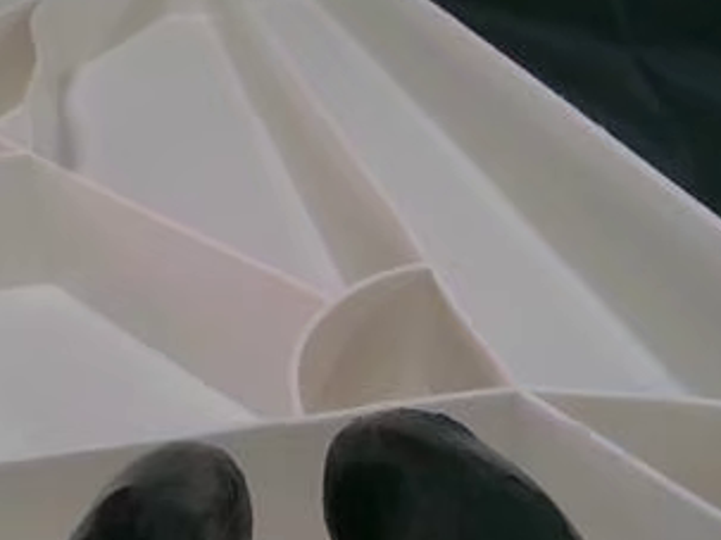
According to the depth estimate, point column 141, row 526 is 72 mm from the camera.
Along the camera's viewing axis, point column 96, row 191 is 186 mm out.
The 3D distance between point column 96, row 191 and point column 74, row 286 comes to 21 mm.
